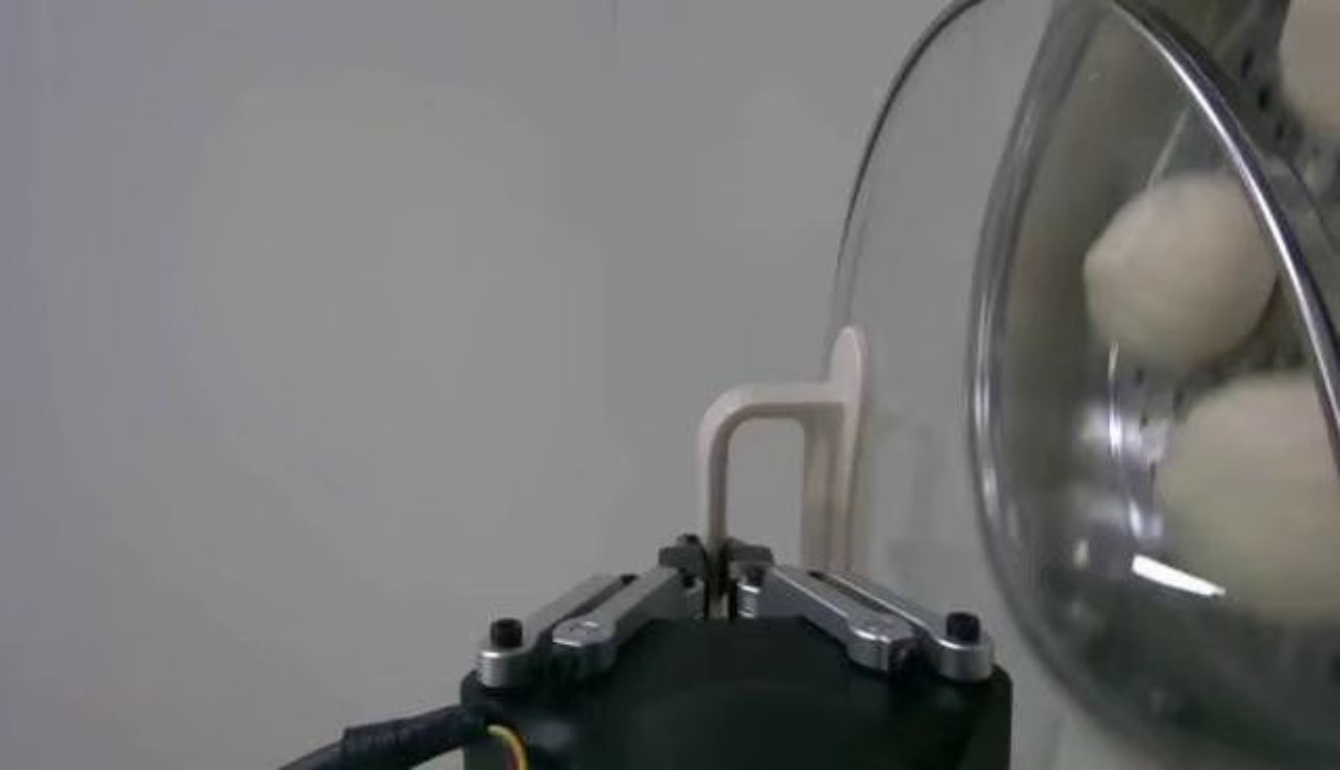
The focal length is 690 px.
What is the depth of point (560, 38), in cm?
53.8
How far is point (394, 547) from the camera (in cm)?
61.8
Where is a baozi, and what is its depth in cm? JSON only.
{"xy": [1184, 262], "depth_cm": 26.1}
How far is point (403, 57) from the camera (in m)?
0.549
